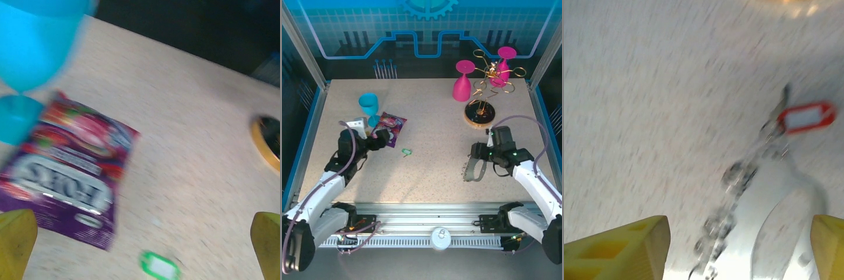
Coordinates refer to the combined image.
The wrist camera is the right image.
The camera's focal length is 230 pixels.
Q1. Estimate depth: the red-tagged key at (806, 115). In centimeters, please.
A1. 20.3

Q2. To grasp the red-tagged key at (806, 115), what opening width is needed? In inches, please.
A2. 0.9

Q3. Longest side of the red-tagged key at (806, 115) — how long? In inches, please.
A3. 2.0

